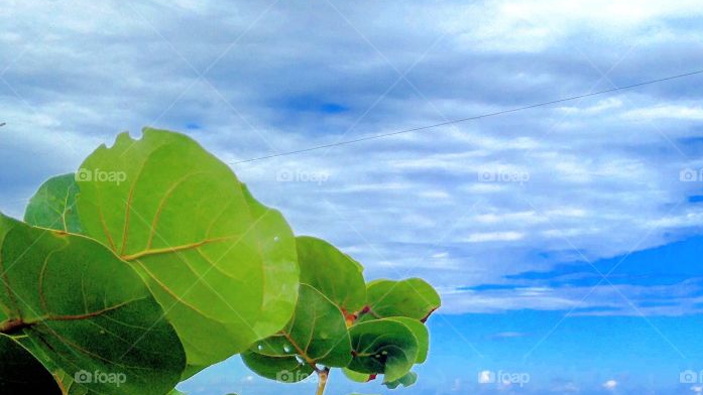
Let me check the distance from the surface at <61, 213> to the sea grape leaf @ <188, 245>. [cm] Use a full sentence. Measured point to point, the surface at <61, 213> and the sea grape leaf @ <188, 245> are 17.2 cm apart.
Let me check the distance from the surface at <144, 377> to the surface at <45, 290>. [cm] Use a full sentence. Measured point to point, the surface at <144, 377> and the surface at <45, 290> are 9.4 cm apart.
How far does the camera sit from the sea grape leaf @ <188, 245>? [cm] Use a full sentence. The sea grape leaf @ <188, 245> appears at a camera distance of 88.9 cm.
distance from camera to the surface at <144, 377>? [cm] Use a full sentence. Measured from the camera, the surface at <144, 377> is 94.8 cm away.
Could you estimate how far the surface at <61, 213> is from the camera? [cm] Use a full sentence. The surface at <61, 213> has a depth from the camera of 100.2 cm.
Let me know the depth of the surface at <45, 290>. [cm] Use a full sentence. From the look of it, the surface at <45, 290> is 91.3 cm from the camera.
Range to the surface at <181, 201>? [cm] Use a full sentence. The image puts the surface at <181, 201> at a depth of 87.8 cm.
